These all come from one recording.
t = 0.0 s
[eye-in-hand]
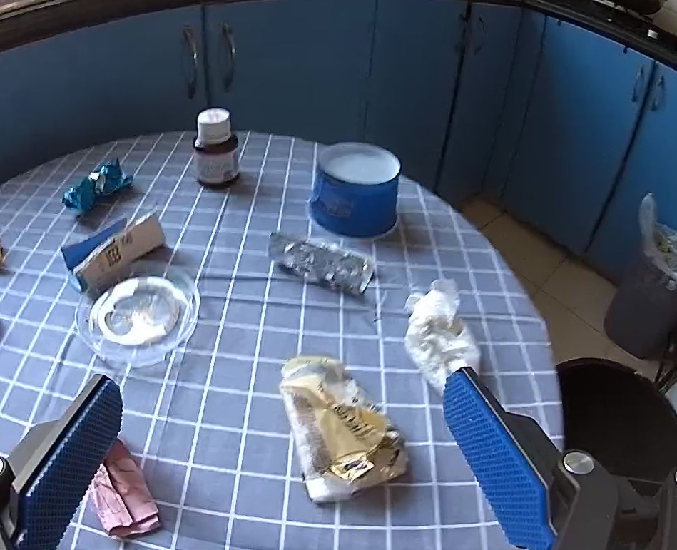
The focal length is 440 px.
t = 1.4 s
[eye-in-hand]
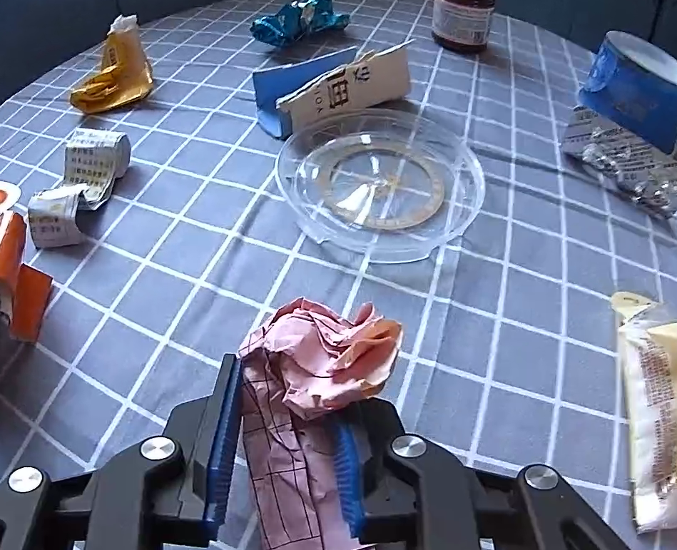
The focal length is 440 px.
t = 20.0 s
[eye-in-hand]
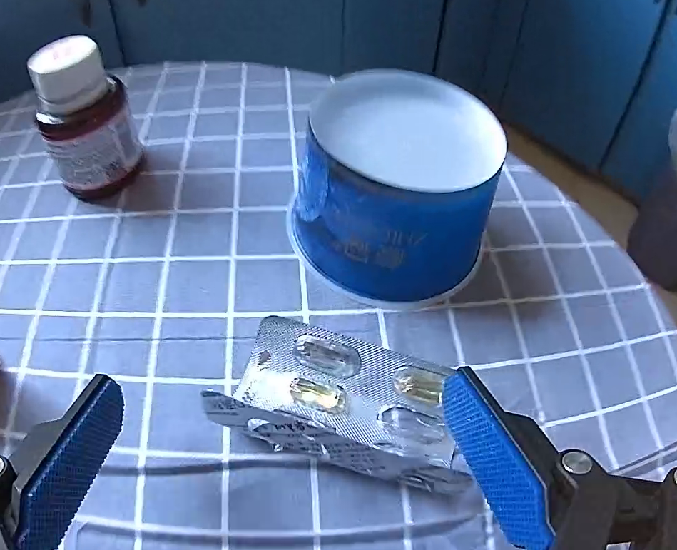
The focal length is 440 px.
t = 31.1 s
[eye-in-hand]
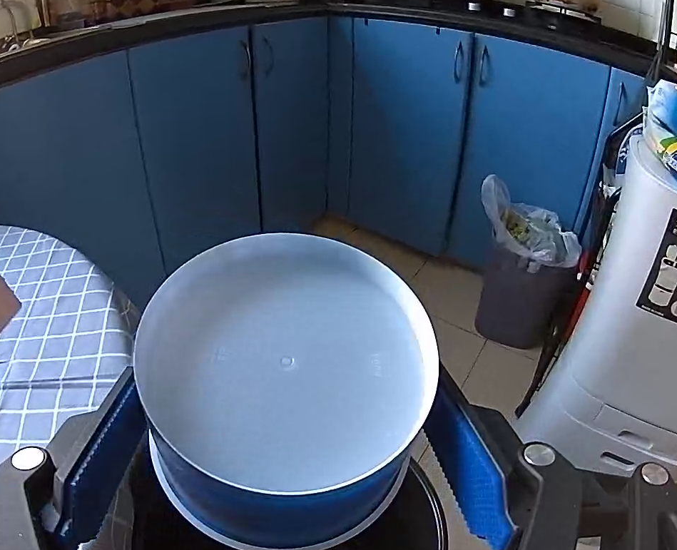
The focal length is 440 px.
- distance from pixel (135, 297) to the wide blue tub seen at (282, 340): 39 inches
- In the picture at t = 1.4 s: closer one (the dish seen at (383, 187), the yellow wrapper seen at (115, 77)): the dish
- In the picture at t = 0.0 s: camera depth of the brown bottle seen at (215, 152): 15 inches
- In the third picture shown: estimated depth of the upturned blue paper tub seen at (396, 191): 5 inches
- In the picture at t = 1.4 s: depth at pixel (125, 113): 9 inches
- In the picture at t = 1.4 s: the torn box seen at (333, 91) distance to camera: 8 inches
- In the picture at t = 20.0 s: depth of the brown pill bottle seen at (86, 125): 6 inches
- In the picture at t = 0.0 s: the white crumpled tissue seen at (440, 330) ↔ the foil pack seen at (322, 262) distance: 4 inches
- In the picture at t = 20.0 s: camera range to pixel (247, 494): 5 inches
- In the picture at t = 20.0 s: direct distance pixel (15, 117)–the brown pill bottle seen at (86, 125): 5 inches
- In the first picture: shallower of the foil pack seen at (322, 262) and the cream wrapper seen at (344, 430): the cream wrapper
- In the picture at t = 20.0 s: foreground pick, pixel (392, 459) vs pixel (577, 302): pixel (392, 459)
